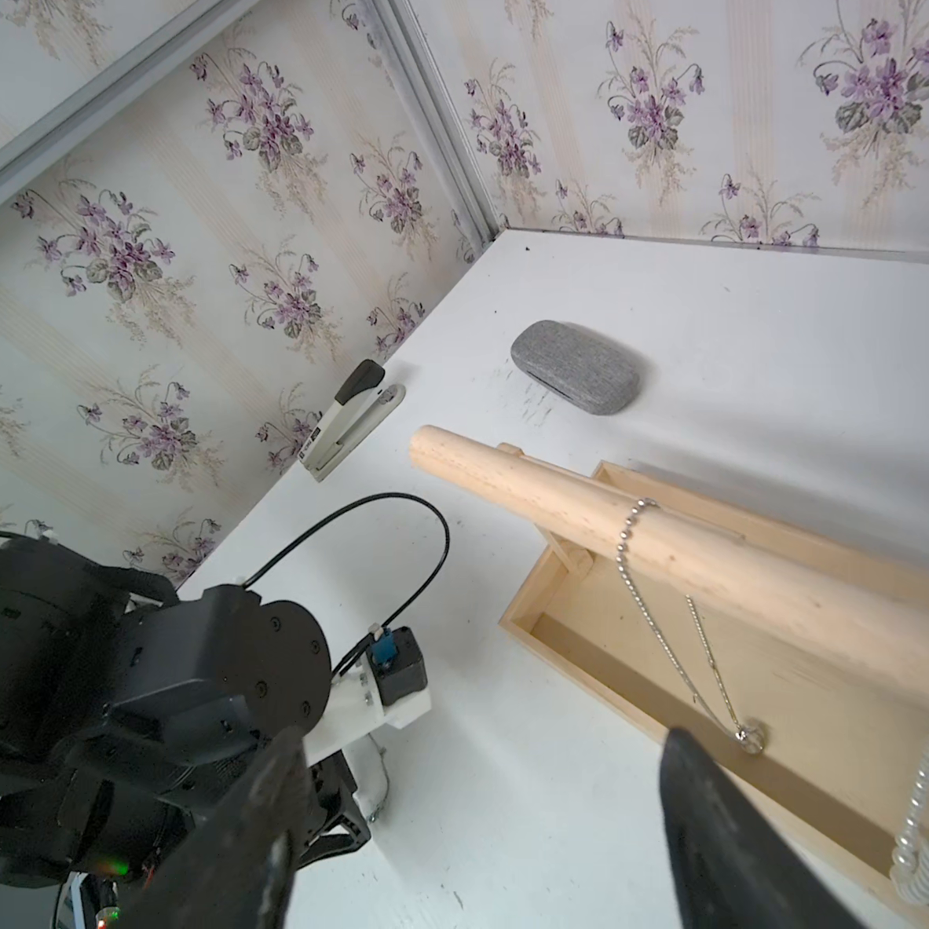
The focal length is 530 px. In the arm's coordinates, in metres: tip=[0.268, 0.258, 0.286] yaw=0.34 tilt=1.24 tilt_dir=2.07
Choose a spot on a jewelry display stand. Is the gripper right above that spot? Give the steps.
Jewelry display stand: pixel (868, 652)
Going straight down, the gripper lands at: (699, 904)
Gap right in the image: about 0.073 m
Gap up in the image: about 0.020 m
Image right, in the arm's axes = (cos(yaw), sin(yaw)) = (cos(0.34), sin(0.34)) = (0.943, 0.333)
Image up, in the arm's axes = (-sin(yaw), cos(yaw)) = (-0.333, 0.943)
Move = gap right * image right + gap up * image up = 0.073 * (0.943, 0.333) + 0.020 * (-0.333, 0.943) = (0.062, 0.043) m
Goal = tip + move = (0.268, 0.258) + (0.062, 0.043) = (0.330, 0.301) m
Distance to move = sqrt(0.062^2 + 0.043^2) = 0.075 m
Lined up (within 0.02 m)? 0.075 >= 0.02, so no
